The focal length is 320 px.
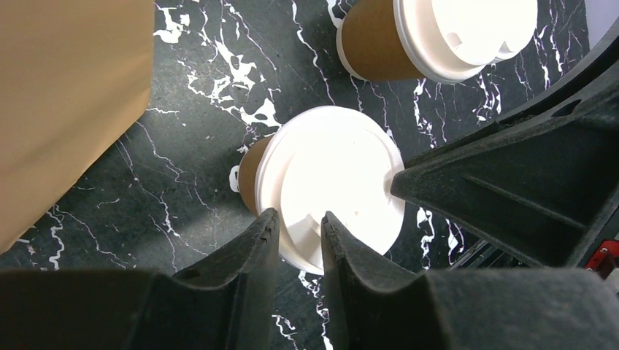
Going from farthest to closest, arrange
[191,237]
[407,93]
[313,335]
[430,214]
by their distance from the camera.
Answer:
[430,214], [407,93], [313,335], [191,237]

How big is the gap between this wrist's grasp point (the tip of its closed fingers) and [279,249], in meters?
0.019

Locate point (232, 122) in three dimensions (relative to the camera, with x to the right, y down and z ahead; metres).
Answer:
(-0.052, -0.040, 0.232)

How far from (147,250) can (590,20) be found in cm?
62.0

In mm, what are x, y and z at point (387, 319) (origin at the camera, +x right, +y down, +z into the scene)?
(13, 21, 47)

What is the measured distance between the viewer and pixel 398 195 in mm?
159

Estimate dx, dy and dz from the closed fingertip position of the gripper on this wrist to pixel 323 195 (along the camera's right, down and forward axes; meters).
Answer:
(0.012, -0.010, 0.002)

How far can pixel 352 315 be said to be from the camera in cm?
6.1

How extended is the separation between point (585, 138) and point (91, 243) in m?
0.257

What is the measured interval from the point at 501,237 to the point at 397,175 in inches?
2.06

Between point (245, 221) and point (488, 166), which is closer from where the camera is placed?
point (488, 166)

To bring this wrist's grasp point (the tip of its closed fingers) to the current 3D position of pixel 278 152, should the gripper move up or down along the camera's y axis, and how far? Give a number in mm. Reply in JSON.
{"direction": "up", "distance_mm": 29}

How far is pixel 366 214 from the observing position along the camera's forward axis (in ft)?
0.530

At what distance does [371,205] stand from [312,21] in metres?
0.168

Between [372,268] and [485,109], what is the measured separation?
35.2 centimetres

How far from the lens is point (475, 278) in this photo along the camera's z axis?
33 millimetres

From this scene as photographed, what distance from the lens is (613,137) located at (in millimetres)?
105

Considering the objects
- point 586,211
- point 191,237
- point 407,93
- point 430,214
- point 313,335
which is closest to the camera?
point 586,211

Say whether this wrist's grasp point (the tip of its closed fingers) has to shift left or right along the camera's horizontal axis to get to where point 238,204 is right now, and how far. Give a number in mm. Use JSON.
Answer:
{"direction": "left", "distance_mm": 47}

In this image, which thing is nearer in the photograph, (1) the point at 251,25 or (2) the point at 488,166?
(2) the point at 488,166

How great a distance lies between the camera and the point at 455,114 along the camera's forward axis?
0.337 m

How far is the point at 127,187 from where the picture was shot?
0.673 feet

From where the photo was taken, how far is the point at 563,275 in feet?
0.110

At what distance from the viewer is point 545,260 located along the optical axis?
0.422 ft

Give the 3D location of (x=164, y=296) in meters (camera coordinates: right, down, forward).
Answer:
(-0.017, 0.014, 0.038)

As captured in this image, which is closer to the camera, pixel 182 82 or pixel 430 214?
pixel 182 82

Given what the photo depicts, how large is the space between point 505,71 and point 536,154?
312 mm
